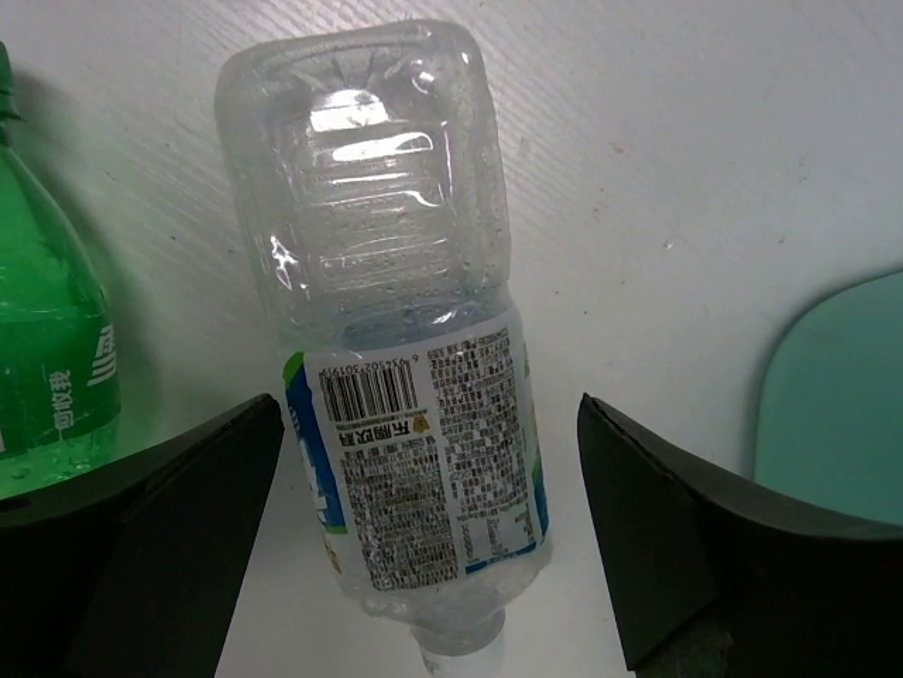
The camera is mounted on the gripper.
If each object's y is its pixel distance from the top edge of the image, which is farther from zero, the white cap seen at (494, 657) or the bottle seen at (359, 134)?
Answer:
the white cap
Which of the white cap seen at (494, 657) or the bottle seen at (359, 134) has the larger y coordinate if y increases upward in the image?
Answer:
the bottle
